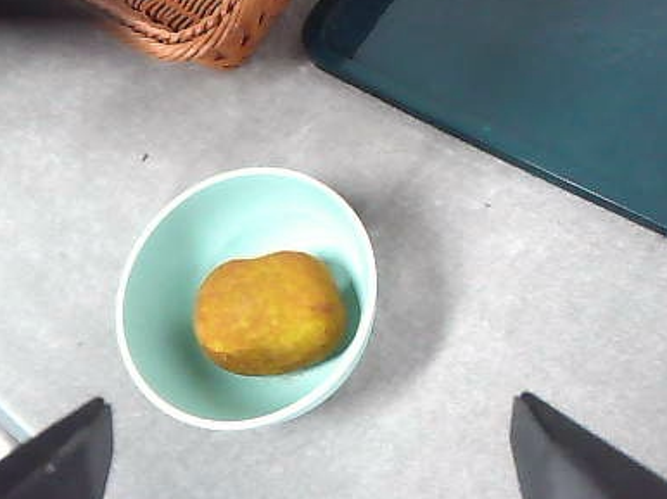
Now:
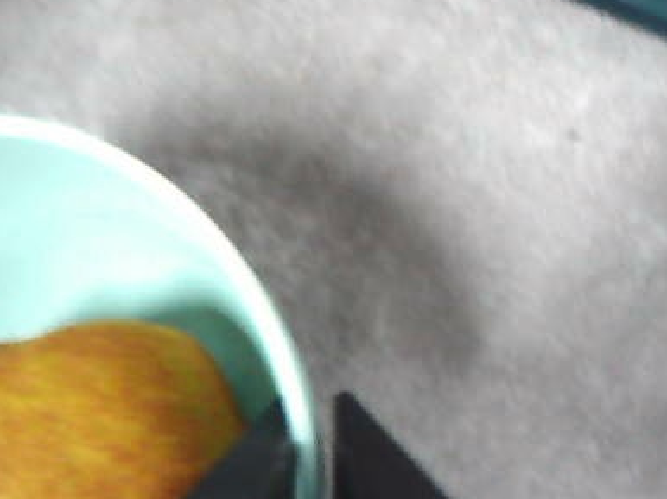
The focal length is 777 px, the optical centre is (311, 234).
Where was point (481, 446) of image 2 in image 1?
[441, 322]
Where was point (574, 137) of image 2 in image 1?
[488, 205]
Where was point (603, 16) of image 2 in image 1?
[503, 160]
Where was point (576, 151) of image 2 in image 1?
[489, 210]
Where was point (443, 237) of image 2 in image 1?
[432, 241]
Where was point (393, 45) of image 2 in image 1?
[417, 166]
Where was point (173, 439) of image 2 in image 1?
[325, 285]
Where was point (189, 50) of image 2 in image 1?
[329, 162]
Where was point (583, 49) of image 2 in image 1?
[494, 172]
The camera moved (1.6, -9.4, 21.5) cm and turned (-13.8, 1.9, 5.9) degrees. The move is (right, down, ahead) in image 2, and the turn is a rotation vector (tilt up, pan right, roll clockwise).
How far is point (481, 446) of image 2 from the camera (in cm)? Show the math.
Match in image 1: (441, 322)
Lens distortion: small
With the camera's turn undone = (441, 322) rotated by (13.8, -1.9, -5.9) degrees = (414, 122)
Shift in y = 122 - 446 = -324 px
Pixels from centre = 122 - 234 = -112 px
Depth = (focal length · move down - pixels from centre · move ahead) / shift = (777 · (-9.4) - (-112) · 21.5) / (-324) = (-7303.8 - (-2408)) / (-324) = -4895.8 / (-324) = 15.1 cm
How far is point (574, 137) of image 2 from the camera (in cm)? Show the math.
Match in image 1: (488, 205)
Lens distortion: small
With the camera's turn undone = (488, 205) rotated by (13.8, -1.9, -5.9) degrees = (454, -4)
Shift in y = -4 - 137 = -141 px
Pixels from centre = -4 - 234 = -238 px
Depth = (focal length · move down - pixels from centre · move ahead) / shift = (777 · (-9.4) - (-238) · 21.5) / (-141) = (-7303.8 - (-5117)) / (-141) = -2186.8 / (-141) = 15.5 cm
